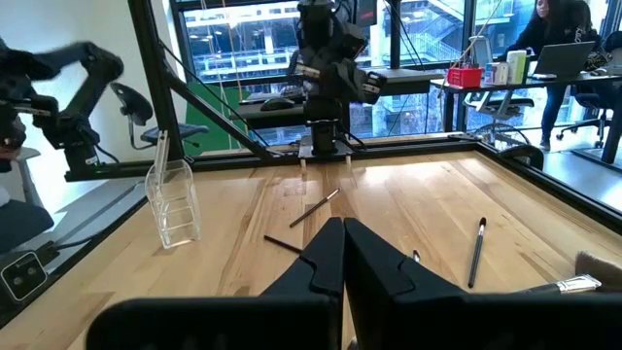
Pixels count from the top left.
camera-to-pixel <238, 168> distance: 30.3 inches.
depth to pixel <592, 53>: 97.7 inches.
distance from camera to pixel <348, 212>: 20.2 inches.
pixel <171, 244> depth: 18.1 inches.
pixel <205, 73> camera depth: 135.0 inches.
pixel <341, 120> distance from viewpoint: 29.6 inches.
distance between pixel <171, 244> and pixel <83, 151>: 18.9 inches.
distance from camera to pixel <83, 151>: 29.5 inches.
